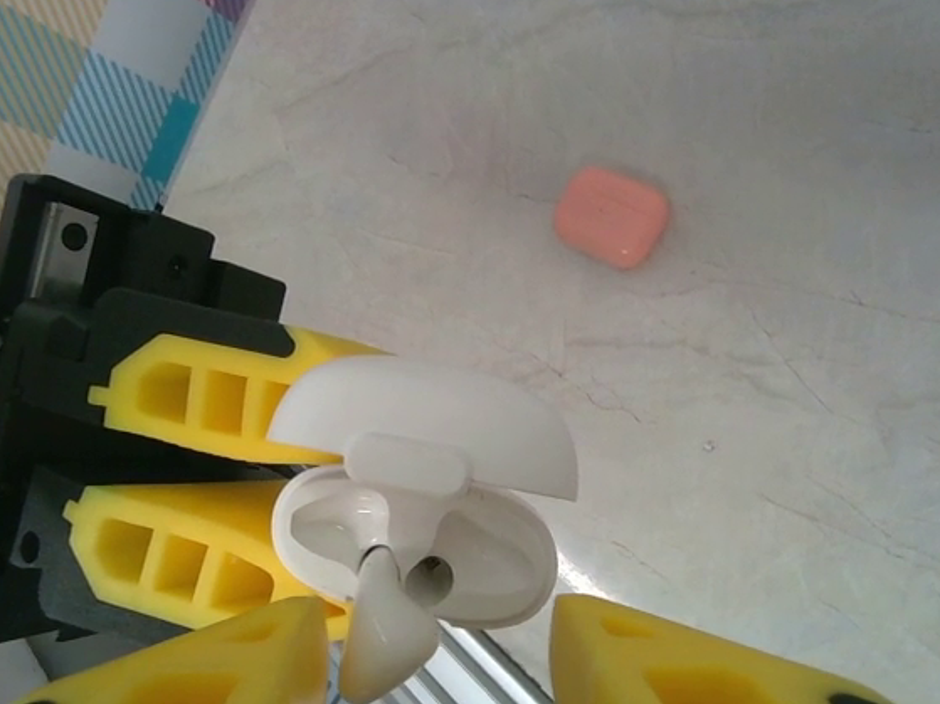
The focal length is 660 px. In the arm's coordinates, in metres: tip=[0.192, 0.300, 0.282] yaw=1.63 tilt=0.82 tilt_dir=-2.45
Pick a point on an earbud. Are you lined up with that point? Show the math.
Earbud: pixel (384, 639)
Spot straight below the gripper: (436, 629)
Gap right in the picture ~ -0.005 m
Gap up in the picture ~ -0.001 m
Picture right, in the arm's axes = (cos(yaw), sin(yaw)) = (cos(1.63), sin(1.63)) = (-0.059, 0.998)
Picture up, in the arm's axes = (-sin(yaw), cos(yaw)) = (-0.998, -0.059)
Move = gap right * picture right + gap up * picture up = -0.005 * (-0.059, 0.998) + (-0.001) * (-0.998, -0.059) = (0.001, -0.005) m
Target = tip + move = (0.192, 0.300) + (0.001, -0.005) = (0.193, 0.295) m
Length of the move = sqrt(0.001**2 + (-0.005)**2) = 0.005 m
Lined up (within 0.02 m)? 0.005 < 0.02, so yes
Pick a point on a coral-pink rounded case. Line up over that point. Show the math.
Coral-pink rounded case: pixel (612, 215)
Spot straight below the gripper: (436, 629)
Gap right in the picture ~ -0.041 m (as if seen from straight overhead; perspective puts the point's pixel right of the landing spot)
Gap up in the picture ~ 0.163 m
Picture right, in the arm's axes = (cos(yaw), sin(yaw)) = (cos(1.63), sin(1.63)) = (-0.059, 0.998)
Picture up, in the arm's axes = (-sin(yaw), cos(yaw)) = (-0.998, -0.059)
Move = gap right * picture right + gap up * picture up = -0.041 * (-0.059, 0.998) + 0.163 * (-0.998, -0.059) = (-0.160, -0.051) m
Target = tip + move = (0.192, 0.300) + (-0.160, -0.051) = (0.032, 0.249) m
Length of the move = sqrt((-0.160)**2 + (-0.051)**2) = 0.168 m
Already lined up (within 0.02 m)? 0.168 >= 0.02, so no
